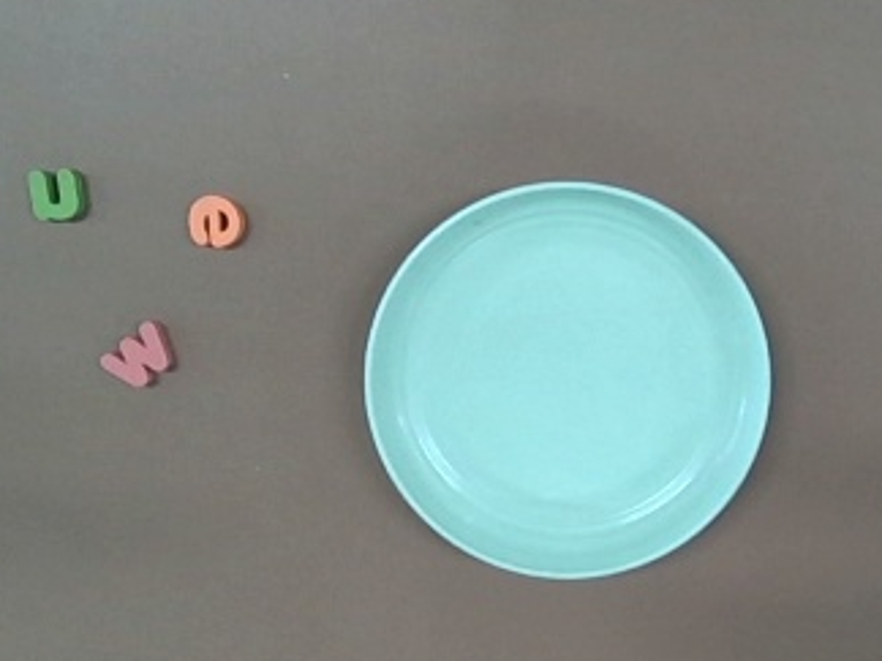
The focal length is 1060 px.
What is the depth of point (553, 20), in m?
0.499
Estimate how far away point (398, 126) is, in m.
0.513
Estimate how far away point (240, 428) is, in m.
0.553
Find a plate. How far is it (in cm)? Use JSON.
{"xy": [570, 368], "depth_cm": 53.6}
